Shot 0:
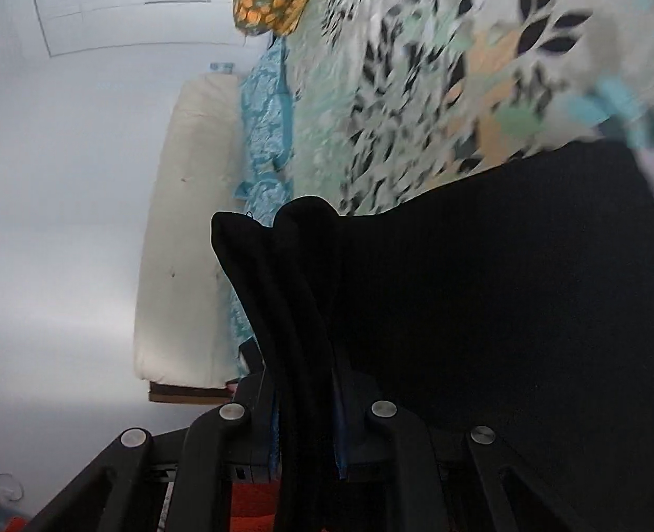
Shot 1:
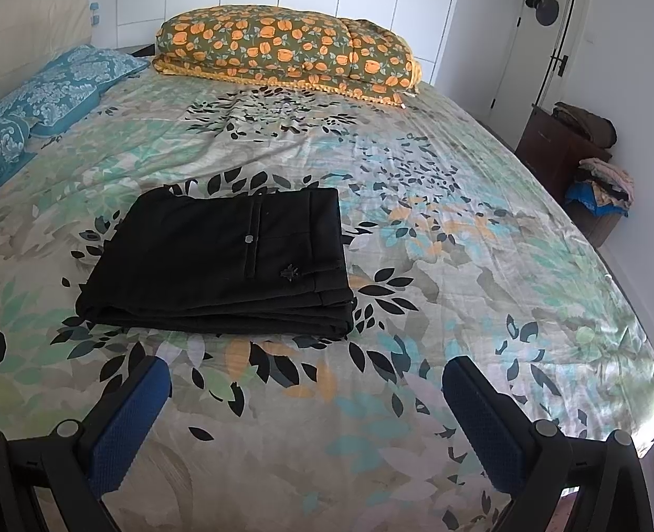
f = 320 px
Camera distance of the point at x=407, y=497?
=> Approximately 0.7 feet
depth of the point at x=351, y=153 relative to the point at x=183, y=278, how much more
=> Approximately 1.1 feet
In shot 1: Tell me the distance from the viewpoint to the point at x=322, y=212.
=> Approximately 1.3 feet
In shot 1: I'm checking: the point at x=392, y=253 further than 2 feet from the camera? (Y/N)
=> N
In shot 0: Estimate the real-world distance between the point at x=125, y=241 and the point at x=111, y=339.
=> Approximately 1.6 feet
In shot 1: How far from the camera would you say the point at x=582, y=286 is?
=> Approximately 1.6 feet
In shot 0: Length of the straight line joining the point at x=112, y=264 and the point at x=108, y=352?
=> Approximately 1.4 feet
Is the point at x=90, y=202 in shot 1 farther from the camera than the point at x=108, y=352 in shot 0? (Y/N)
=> N
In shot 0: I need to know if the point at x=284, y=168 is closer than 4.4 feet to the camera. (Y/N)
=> Y
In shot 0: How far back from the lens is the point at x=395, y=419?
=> Approximately 0.2 feet
